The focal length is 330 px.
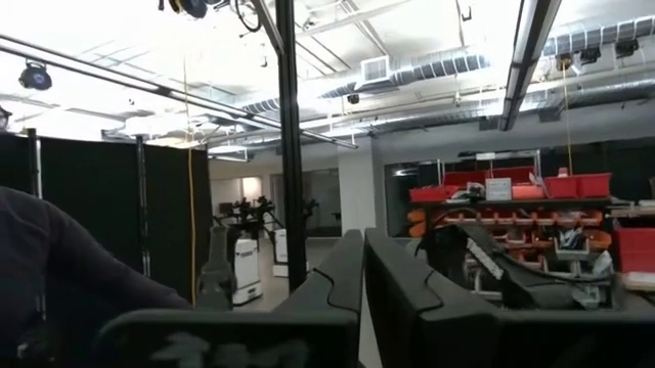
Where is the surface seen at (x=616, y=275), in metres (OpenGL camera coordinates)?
(1.633, -0.509, -1.854)

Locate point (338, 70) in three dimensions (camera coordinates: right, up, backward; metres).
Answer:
(0.128, 1.490, -4.252)

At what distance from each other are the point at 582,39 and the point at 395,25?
1.831 metres

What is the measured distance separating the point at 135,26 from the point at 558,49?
4.238 metres

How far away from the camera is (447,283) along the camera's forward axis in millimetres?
68

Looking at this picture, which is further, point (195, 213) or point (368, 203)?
point (368, 203)

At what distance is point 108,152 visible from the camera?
7.185 ft

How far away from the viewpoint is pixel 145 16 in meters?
3.062

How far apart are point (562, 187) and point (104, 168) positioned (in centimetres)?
284.7

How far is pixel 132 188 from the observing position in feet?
7.493

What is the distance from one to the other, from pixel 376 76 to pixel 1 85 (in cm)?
417.9

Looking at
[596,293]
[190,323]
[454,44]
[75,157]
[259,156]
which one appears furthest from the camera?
[259,156]

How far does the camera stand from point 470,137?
4859mm

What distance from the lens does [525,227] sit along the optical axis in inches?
77.99

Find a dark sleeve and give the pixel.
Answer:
(61,267)

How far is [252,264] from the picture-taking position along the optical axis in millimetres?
3728

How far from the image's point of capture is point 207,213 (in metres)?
2.702

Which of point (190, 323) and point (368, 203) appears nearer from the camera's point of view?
point (190, 323)
